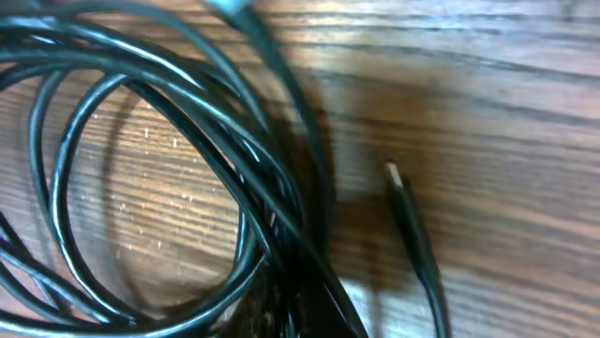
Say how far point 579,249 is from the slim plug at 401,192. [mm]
~48 millimeters

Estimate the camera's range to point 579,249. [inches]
~3.2 inches

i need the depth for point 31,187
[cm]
~13.9 centimeters

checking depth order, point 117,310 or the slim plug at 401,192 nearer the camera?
The slim plug at 401,192

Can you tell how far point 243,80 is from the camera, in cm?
~9.6 centimeters

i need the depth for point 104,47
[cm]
~9.6 centimeters

